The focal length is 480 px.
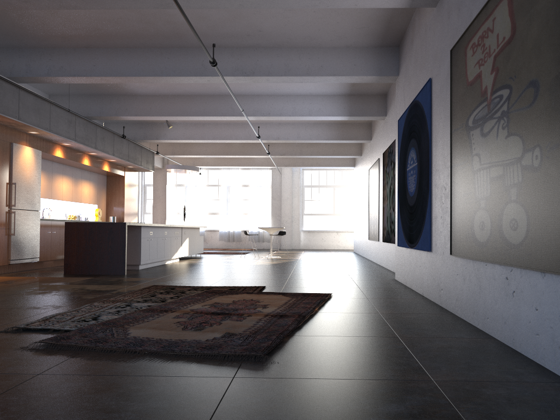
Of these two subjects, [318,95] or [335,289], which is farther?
[318,95]

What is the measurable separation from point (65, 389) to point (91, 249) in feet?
22.8

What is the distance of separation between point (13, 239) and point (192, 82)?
4.48 m

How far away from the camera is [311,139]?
1407 cm

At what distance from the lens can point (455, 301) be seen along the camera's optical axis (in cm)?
481

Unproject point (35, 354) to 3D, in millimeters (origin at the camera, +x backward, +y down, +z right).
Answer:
(-3158, 874, -1729)

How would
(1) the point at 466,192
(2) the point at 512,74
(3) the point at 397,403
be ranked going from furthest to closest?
(1) the point at 466,192
(2) the point at 512,74
(3) the point at 397,403

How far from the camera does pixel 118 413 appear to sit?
7.06ft

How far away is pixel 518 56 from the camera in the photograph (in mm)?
3333

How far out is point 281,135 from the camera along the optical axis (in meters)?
14.1

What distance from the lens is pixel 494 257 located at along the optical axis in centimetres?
376

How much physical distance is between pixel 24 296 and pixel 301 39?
5.54m

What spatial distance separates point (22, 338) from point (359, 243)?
1471cm

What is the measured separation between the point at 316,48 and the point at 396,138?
6.77 feet

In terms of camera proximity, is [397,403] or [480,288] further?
[480,288]

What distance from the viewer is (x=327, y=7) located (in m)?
5.72

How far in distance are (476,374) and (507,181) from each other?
4.77 ft

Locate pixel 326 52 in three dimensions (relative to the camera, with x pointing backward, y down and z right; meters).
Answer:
(-8.27, -2.87, 0.44)

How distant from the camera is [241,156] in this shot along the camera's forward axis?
56.5ft

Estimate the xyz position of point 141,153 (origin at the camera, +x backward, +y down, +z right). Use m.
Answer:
(-14.52, -2.01, -4.76)

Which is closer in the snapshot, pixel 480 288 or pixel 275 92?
pixel 480 288

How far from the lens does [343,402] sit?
7.60 ft

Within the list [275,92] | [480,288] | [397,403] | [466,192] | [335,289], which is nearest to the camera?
[397,403]
